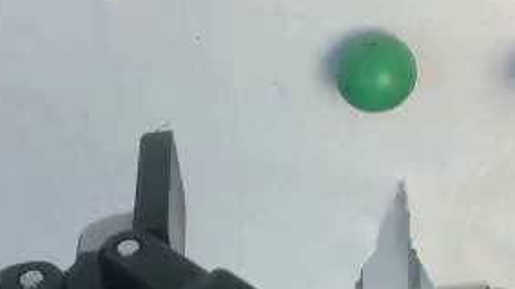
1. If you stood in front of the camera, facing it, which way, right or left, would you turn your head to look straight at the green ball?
left
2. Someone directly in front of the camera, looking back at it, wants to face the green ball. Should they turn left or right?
left
